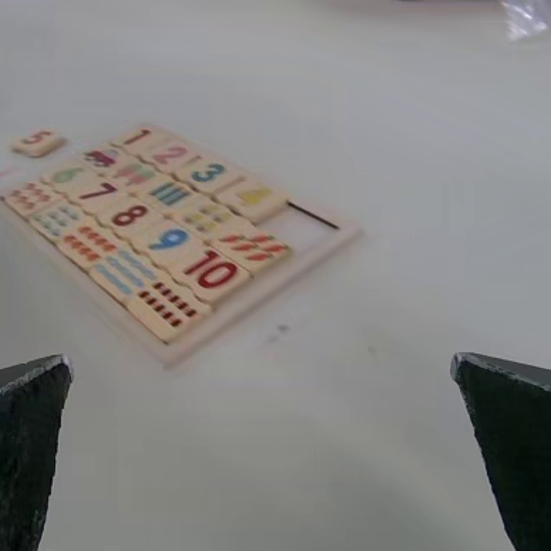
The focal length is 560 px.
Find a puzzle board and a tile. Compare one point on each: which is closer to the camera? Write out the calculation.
Puzzle board: at (175, 237), depth ≈ 29.9 cm
Tile: at (166, 306), depth ≈ 26.4 cm
Compare the depths: 26.4 < 29.9
Closer to the camera: tile
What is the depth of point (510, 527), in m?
0.084
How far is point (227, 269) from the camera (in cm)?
27.6
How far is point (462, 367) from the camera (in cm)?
9.7
